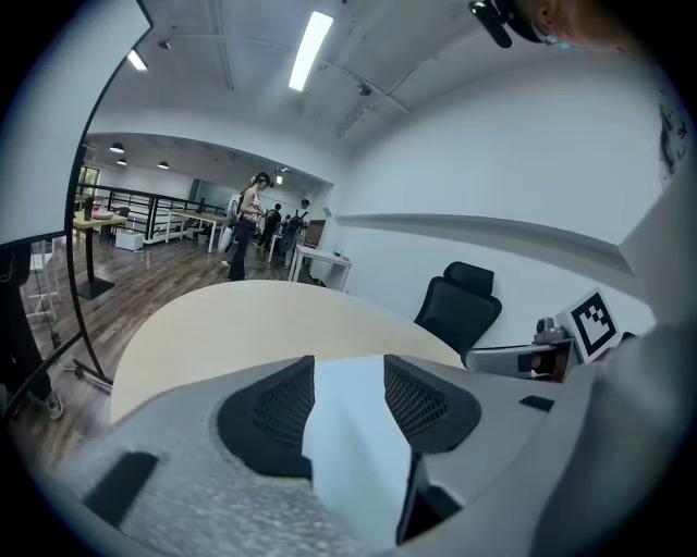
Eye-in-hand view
1. What's the camera depth reading for the spot at x=253, y=134 (metres)? No need to be exact. Number only.
2.2
2. How far is the spot at x=393, y=211 from me, looking through this camera (metres)? No need to be exact. Number only.
1.7
3. The spot at x=393, y=211 to the spot at x=320, y=227, how far (metres)? No need to be exact. Number only.
2.6
